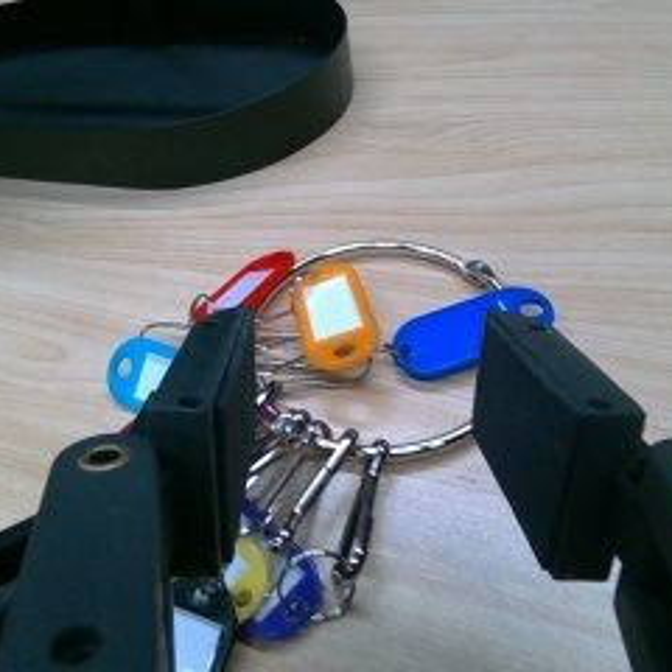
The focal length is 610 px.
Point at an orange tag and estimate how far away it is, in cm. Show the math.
Location: (329, 301)
Opposite edges: (300, 326), (371, 308)
Size in pixels = √((371 - 300)² + (326 - 308)²) = 73 px
True size ≈ 2.1 cm
Depth = focal length · true size / size in pixels = 610 · 2.1 / 73 = 17.5 cm
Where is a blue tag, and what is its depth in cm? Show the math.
Location: (138, 362)
Opposite edges: (118, 399), (152, 341)
Size in pixels = √((152 - 118)² + (399 - 341)²) = 67 px
True size ≈ 2.0 cm
Depth = focal length · true size / size in pixels = 610 · 2.0 / 67 = 18.2 cm
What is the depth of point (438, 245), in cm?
21.8
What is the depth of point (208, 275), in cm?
22.5
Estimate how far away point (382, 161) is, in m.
0.259
